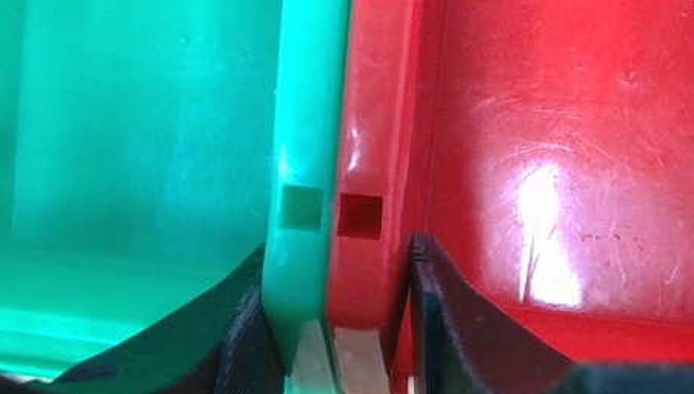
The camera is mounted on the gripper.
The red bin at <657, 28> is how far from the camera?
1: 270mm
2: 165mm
2
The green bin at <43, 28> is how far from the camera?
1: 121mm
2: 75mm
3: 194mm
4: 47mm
3
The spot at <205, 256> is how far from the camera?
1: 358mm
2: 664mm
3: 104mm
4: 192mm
4
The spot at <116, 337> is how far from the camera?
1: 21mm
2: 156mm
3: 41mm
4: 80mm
2
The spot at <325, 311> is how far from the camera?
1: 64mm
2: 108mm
2
